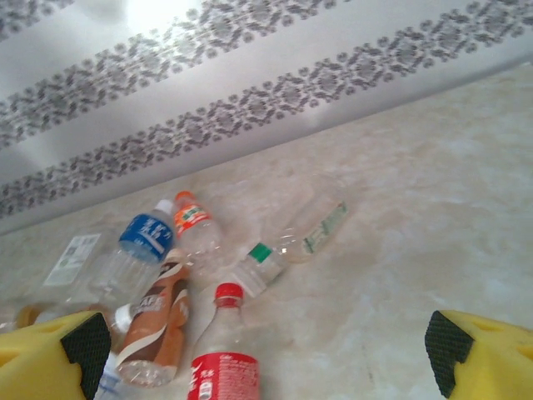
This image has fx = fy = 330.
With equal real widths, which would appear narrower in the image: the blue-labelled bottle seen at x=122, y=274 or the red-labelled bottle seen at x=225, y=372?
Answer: The blue-labelled bottle
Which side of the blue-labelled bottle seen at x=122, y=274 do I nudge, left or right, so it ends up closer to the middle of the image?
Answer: Left
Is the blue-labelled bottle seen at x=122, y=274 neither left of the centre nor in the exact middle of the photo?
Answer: No
